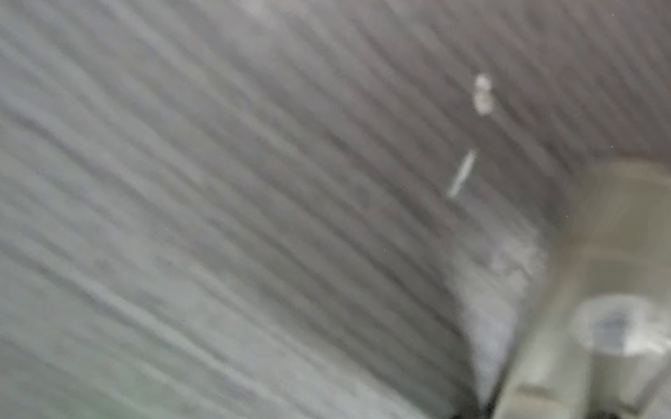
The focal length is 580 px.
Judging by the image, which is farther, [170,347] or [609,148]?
[170,347]

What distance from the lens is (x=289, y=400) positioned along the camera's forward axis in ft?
0.346

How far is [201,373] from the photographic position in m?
0.105

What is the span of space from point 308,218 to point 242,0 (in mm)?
28

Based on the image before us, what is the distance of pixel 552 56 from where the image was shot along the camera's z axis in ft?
0.205

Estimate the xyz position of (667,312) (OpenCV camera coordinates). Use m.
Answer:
(0.049, 0.015, 0.080)

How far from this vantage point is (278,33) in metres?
0.069

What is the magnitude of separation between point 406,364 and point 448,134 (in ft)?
0.130

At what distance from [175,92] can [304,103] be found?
15 millimetres

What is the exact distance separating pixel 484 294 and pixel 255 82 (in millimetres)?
41

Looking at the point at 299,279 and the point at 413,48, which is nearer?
the point at 413,48

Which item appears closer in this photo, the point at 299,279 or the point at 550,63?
the point at 550,63

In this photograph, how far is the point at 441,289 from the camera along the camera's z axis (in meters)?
0.086

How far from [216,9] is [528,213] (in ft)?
0.144

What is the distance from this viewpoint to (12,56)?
7.9 cm

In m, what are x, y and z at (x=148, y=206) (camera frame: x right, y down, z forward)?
(-0.022, -0.001, 0.088)

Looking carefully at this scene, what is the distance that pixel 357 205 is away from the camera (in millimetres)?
81

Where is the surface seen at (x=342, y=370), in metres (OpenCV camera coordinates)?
(0.002, 0.023, 0.100)

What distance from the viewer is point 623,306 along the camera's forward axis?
0.081 metres

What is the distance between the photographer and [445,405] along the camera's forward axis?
100mm

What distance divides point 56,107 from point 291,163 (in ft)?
0.088
